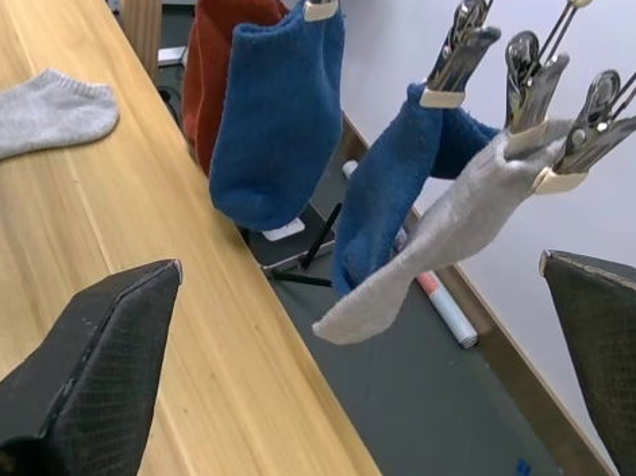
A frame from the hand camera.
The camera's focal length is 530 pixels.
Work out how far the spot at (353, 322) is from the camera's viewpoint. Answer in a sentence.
As far as I can tell, the spot at (353, 322) is 28.6 cm from the camera.
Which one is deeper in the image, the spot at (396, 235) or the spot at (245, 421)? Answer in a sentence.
Of the spot at (245, 421) and the spot at (396, 235), the one sitting further away is the spot at (245, 421).
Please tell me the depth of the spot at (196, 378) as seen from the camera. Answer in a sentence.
The camera's distance to the spot at (196, 378) comes out to 33.8 cm.
